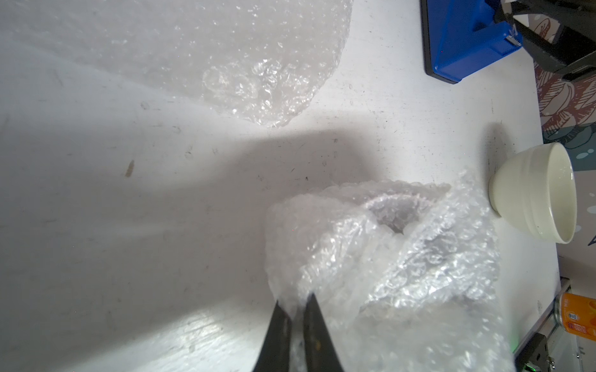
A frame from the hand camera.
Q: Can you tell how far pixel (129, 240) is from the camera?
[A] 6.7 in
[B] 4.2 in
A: B
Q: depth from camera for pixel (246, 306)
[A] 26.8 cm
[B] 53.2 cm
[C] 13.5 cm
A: C
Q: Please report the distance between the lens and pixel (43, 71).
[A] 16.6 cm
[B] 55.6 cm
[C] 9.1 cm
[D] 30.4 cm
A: C
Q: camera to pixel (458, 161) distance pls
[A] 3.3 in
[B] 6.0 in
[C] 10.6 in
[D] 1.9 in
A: C
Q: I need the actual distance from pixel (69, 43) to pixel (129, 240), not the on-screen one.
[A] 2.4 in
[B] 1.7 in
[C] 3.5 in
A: C
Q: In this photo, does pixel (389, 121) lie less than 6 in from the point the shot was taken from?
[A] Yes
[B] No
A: B
